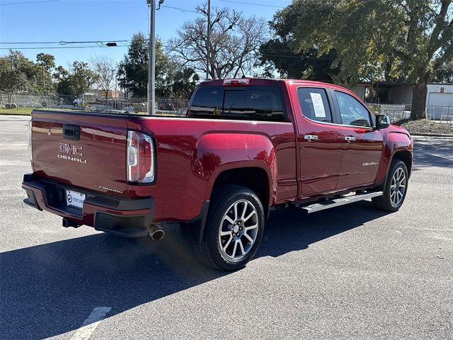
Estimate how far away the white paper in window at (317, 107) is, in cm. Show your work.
Edge pixels: (315, 93), (321, 118)
Real size ≈ 32.5 cm
Size in the image = sqrt((321 - 315)^2 + (118 - 93)^2) = 26 px
Focal length ≈ 410 px
Distance = focal length * real size / size in the image = 410 * 32.5 / 26 = 512.5 cm
